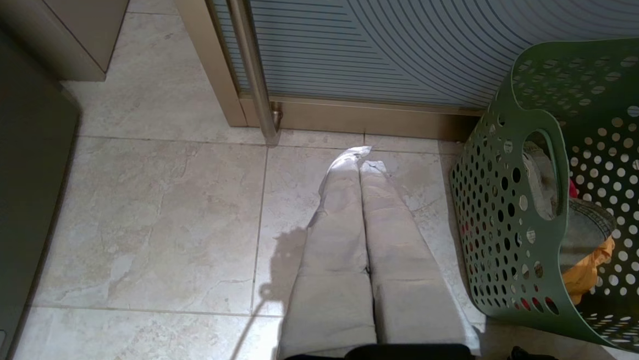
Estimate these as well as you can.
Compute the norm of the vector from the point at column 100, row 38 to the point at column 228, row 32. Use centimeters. 41.3 centimeters
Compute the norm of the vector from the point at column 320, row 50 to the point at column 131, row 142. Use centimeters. 44.5 centimeters
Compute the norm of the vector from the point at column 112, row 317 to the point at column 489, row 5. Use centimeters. 75.4 centimeters
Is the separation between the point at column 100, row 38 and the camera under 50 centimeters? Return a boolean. False
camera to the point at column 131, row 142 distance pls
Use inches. 29.1 inches
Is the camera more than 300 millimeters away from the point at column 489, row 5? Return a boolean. True
